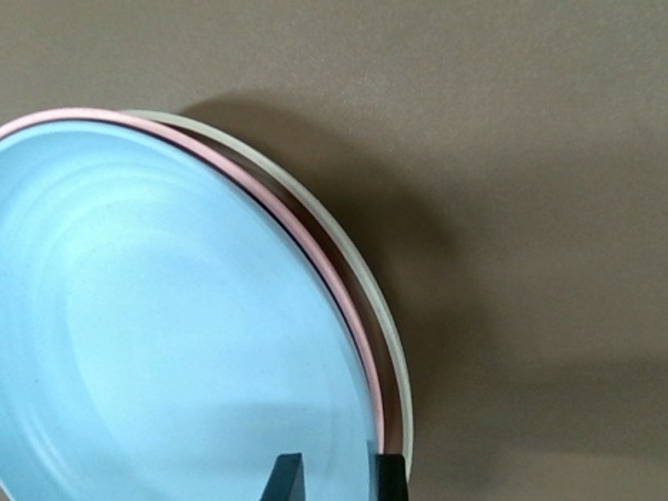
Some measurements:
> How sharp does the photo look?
It's a little soft and grainy, but the rims are easy to make out.
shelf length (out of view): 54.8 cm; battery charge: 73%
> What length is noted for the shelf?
54.8 cm
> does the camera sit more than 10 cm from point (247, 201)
Yes
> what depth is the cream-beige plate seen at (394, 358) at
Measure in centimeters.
16.5 cm
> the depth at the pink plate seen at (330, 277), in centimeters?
15.1 cm
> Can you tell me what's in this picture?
A stack of round dishes, with a light blue one on top of a pink one and a cream one, sits on a plain brown surface, with two dark gripper tips at the bottom edge.
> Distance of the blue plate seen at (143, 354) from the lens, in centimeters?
21.6 cm
